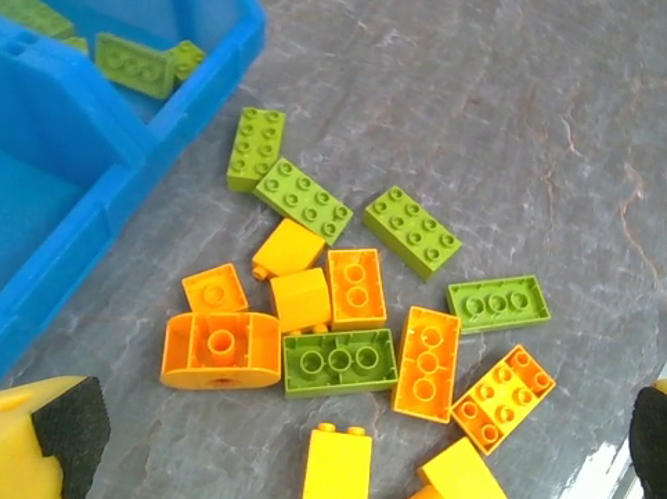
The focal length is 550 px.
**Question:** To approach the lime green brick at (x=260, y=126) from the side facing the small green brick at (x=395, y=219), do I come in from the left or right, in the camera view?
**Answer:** Right

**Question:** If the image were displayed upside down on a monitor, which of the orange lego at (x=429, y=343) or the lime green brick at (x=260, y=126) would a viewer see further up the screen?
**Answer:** The orange lego

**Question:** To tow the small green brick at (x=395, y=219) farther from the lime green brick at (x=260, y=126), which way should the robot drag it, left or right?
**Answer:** Right

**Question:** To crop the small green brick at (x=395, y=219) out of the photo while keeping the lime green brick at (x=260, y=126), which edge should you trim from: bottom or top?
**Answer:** Bottom

